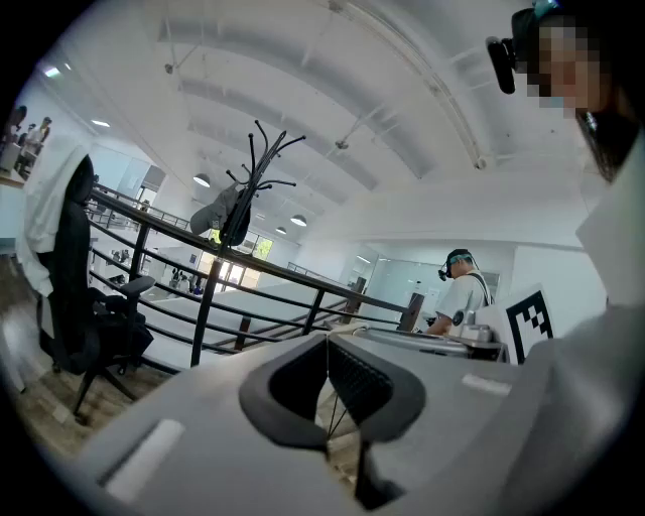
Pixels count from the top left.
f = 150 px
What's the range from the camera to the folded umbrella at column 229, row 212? Maybe 0.610 m.
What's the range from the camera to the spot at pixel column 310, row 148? Maybe 3.112 m.
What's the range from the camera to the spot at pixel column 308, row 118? Maybe 2.346 m.
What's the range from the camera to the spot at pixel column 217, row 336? Maybe 2.097 m.
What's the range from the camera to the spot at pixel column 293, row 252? Maybe 5.977 m.
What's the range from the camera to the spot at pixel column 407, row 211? Maybe 2.872 m.
